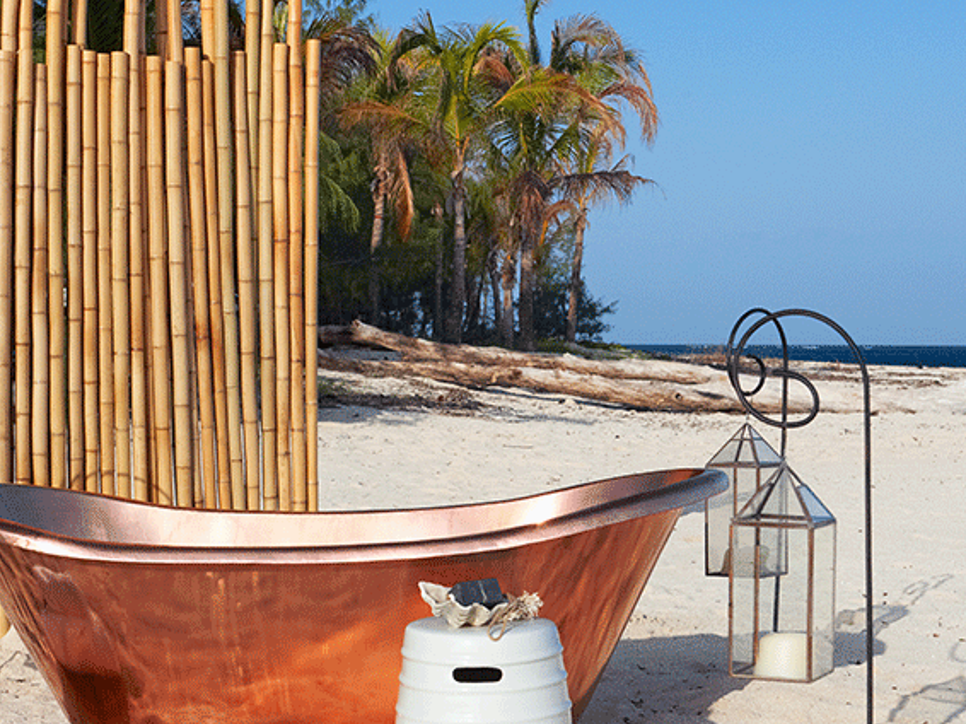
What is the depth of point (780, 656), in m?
3.252
